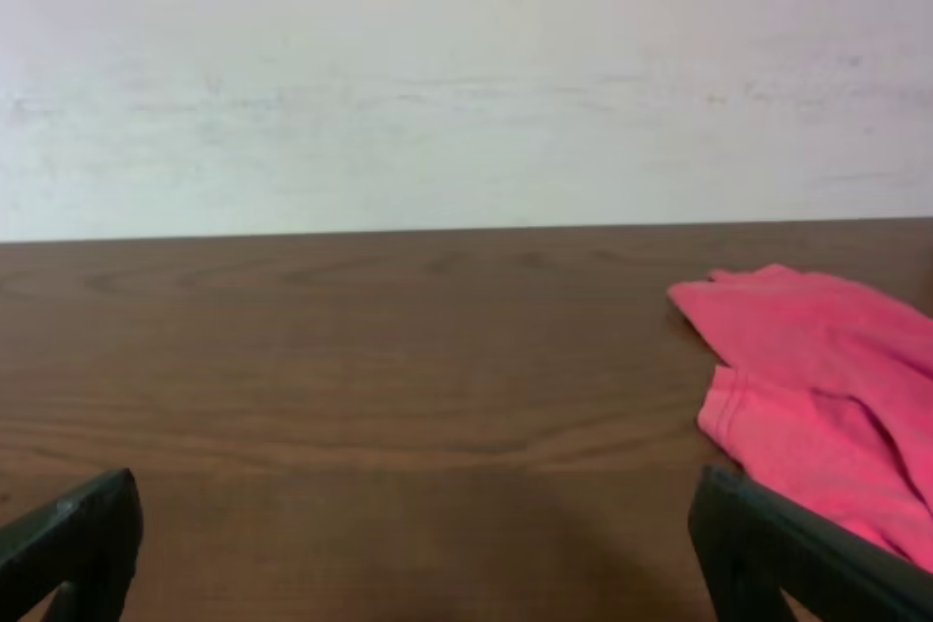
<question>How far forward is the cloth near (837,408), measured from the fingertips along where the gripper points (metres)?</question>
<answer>That'd be 0.204 metres.</answer>
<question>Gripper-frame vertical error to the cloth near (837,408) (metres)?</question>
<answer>Move 0.119 metres down.</answer>
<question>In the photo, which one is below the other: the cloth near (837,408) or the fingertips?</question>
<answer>In the photo, the fingertips are below the cloth near (837,408).</answer>
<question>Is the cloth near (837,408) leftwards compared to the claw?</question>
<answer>no</answer>
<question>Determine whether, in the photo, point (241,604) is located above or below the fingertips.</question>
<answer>In the photo, point (241,604) is below the fingertips.</answer>
